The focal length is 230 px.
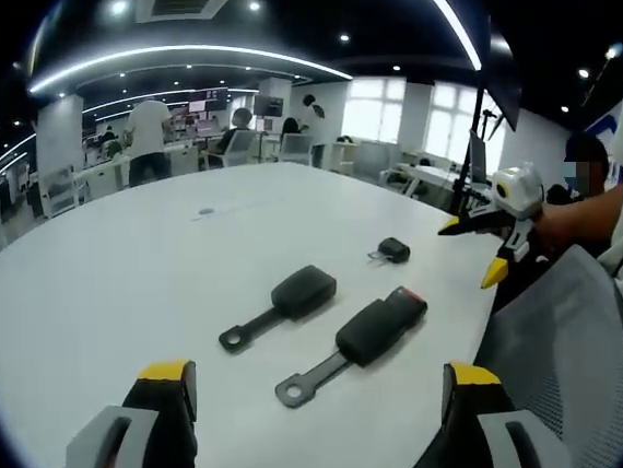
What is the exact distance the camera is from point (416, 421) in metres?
0.141

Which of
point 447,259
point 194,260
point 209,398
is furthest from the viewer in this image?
point 447,259

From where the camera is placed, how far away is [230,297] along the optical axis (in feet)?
0.869

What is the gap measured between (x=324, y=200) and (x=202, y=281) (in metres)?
0.428

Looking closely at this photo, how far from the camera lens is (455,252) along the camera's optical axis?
0.454m

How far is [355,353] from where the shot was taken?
0.654ft

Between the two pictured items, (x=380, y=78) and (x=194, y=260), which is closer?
(x=194, y=260)

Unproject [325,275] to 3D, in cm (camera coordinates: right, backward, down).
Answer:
(1.7, -28.5, 5.1)

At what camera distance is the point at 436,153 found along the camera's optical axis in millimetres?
3815

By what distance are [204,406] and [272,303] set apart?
0.148 metres

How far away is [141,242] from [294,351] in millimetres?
345

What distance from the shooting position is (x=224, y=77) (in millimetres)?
4578

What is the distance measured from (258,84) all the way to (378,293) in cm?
663.7

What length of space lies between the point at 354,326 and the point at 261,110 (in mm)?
3484

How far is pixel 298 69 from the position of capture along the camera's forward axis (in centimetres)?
429.8

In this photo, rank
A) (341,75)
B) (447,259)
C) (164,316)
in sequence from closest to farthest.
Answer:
1. (164,316)
2. (447,259)
3. (341,75)

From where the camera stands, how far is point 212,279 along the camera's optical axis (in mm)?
290

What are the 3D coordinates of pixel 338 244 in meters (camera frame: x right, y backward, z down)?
(0.049, -0.419, 0.019)

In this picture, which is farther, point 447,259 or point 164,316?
point 447,259

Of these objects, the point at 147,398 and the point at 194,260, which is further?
the point at 194,260

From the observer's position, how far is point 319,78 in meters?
4.742

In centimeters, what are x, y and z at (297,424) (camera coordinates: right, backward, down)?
(-1.2, -13.9, 15.2)

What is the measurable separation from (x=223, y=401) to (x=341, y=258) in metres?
0.279
